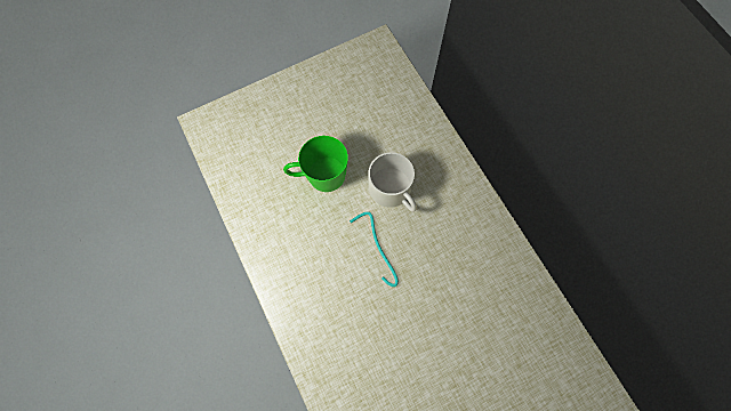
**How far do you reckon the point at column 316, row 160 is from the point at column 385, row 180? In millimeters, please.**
155 mm

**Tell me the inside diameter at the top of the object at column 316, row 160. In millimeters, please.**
95 mm

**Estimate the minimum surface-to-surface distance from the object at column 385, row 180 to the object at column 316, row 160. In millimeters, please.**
44 mm

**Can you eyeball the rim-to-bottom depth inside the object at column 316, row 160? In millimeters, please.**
85 mm

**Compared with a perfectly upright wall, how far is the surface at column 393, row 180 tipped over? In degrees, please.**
90°

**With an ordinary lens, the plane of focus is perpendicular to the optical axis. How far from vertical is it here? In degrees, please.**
72°

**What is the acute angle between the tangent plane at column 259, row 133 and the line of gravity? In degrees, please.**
90°

